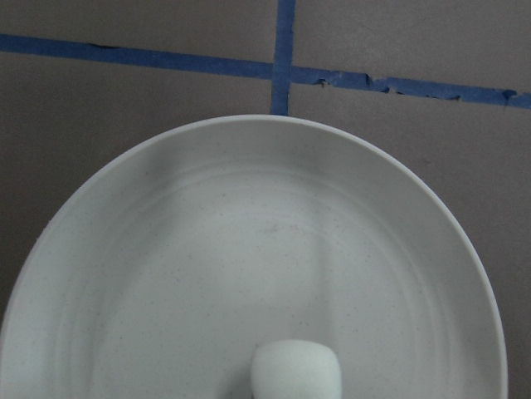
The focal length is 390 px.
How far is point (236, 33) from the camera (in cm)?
21.3
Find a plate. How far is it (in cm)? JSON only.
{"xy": [235, 234], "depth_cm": 18.4}
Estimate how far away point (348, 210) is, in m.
0.187
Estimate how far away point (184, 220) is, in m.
0.182
